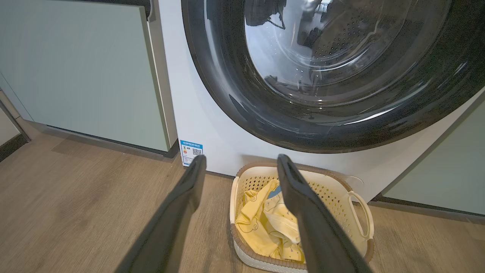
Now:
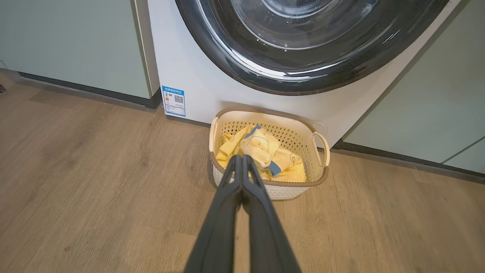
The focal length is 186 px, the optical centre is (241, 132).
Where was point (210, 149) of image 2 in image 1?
[231, 218]
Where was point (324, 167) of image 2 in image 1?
[368, 240]
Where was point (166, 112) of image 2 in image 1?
[183, 163]
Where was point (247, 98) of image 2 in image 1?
[270, 152]
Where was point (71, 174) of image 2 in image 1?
[83, 237]
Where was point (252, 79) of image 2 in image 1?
[275, 136]
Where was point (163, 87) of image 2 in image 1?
[181, 141]
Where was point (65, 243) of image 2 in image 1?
out of view
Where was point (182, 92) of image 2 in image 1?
[200, 146]
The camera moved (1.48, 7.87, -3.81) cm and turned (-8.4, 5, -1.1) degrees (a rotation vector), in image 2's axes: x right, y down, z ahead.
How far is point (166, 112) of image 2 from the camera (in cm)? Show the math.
In image 1: (183, 163)
Lens distortion: small
Without the rotation = (183, 163) rotated by (8.4, -5, 1.1) degrees = (165, 135)
Disparity in y = 135 - 112 = 23 px
Pixels from centre = 135 - 132 = 3 px
Depth = (focal length * move down - pixels from centre * move ahead) / disparity = (186 * 7.87 - 3 * (-3.81)) / 23 = (1463.82 - (-11.43)) / 23 = 1475.25 / 23 = 64.1 cm
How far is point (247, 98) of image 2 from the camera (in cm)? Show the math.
In image 1: (270, 152)
Lens distortion: small
Without the rotation = (270, 152) rotated by (8.4, -5, 1.1) degrees = (253, 125)
Disparity in y = 125 - 98 = 27 px
Pixels from centre = 125 - 132 = -7 px
Depth = (focal length * move down - pixels from centre * move ahead) / disparity = (186 * 7.87 - (-7) * (-3.81)) / 27 = (1463.82 - 26.67) / 27 = 1437.15 / 27 = 53.2 cm
